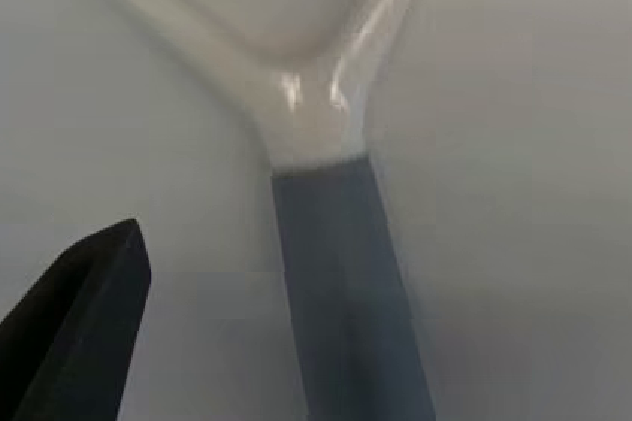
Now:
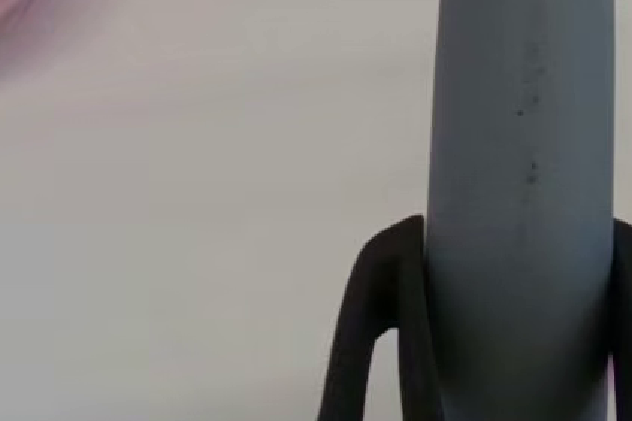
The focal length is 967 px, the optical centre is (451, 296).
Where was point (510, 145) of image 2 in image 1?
moved
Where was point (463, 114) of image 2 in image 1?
moved
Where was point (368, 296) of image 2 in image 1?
on the gripper
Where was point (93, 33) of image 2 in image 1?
out of view
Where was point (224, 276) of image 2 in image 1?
out of view
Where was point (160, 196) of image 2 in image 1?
out of view
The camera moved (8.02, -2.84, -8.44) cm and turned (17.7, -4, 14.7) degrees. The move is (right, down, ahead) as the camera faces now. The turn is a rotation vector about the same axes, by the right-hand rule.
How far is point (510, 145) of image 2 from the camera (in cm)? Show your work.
In image 1: it moved, so can't triangulate
Depth: about 11.1 cm
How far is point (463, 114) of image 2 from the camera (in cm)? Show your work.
In image 1: it moved, so can't triangulate
Depth: about 11.2 cm
